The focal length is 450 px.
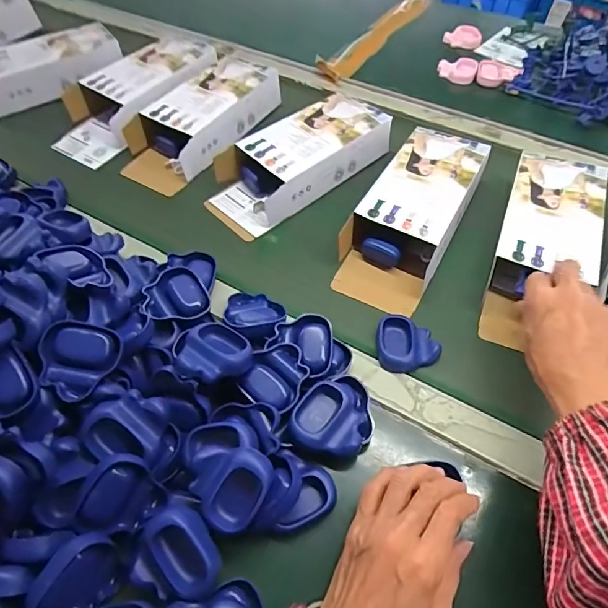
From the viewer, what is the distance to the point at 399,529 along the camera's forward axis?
306 mm

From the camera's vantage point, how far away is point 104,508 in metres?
0.330

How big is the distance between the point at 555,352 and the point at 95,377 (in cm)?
36.0

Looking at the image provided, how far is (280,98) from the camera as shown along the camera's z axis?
0.671m

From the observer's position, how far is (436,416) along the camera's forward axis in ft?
1.343

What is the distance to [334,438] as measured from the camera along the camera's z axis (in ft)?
1.230

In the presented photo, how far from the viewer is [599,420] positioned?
30.4 cm

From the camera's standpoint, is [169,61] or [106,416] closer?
[106,416]

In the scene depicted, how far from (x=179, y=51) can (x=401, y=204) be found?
0.428 meters

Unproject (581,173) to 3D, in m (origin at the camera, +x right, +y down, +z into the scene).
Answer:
(0.318, -0.149, 0.524)

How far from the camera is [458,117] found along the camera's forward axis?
0.667 m

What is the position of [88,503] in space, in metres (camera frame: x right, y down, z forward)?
(-0.154, 0.142, 0.321)

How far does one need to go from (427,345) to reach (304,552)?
21.4 cm

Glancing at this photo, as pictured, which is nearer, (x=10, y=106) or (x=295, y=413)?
(x=295, y=413)

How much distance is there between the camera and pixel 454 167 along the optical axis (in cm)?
53.0

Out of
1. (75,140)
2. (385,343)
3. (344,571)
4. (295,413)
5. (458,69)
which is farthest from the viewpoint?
(458,69)

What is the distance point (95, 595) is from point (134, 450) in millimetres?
102

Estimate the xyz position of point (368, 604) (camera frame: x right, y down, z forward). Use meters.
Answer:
(0.041, 0.192, 0.289)

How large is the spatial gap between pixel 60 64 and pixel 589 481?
0.777 meters

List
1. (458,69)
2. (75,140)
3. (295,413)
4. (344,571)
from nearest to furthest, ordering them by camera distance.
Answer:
1. (344,571)
2. (295,413)
3. (75,140)
4. (458,69)

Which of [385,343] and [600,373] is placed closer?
[600,373]

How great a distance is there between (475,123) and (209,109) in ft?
1.230

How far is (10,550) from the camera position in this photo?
0.989 ft
